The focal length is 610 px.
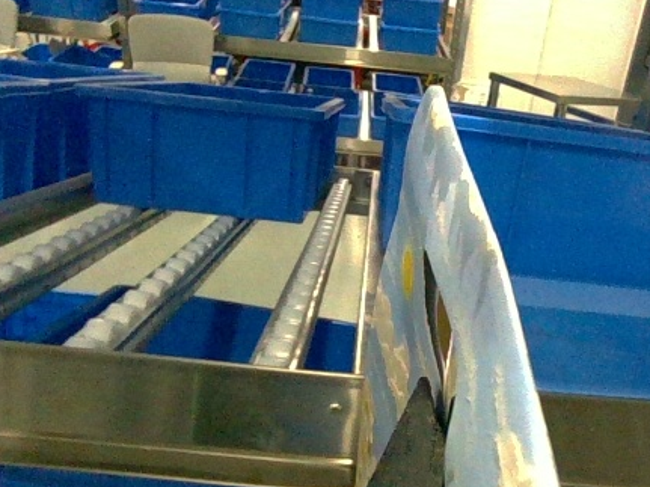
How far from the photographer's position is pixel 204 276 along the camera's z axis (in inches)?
29.49

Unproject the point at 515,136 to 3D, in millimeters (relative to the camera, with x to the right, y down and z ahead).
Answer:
(173, -98, 535)

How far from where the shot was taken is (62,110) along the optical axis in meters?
0.874

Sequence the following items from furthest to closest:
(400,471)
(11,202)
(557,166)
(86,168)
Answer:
(86,168)
(11,202)
(557,166)
(400,471)

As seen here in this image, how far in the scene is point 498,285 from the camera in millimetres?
75

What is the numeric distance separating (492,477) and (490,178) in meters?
0.511

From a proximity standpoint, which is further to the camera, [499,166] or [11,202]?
[11,202]

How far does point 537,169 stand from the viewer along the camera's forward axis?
0.549 m

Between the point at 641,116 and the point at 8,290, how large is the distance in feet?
3.414

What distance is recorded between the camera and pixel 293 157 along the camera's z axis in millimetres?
835

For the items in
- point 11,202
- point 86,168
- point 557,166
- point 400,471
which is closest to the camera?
point 400,471

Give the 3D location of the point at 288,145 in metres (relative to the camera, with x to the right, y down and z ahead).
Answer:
(-0.047, -0.133, 0.830)

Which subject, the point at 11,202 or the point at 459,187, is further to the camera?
the point at 11,202

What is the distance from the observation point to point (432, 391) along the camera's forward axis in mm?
82

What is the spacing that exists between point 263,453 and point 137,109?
56.1cm

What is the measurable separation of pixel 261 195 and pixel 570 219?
438 mm

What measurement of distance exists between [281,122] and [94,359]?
1.517 ft

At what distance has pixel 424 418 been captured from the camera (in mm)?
79

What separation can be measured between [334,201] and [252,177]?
20.4cm

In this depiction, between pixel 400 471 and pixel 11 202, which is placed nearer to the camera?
pixel 400 471

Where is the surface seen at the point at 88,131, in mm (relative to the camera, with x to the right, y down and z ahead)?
(-347, -165, 931)

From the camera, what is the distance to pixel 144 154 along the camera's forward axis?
852 millimetres

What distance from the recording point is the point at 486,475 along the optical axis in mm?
69
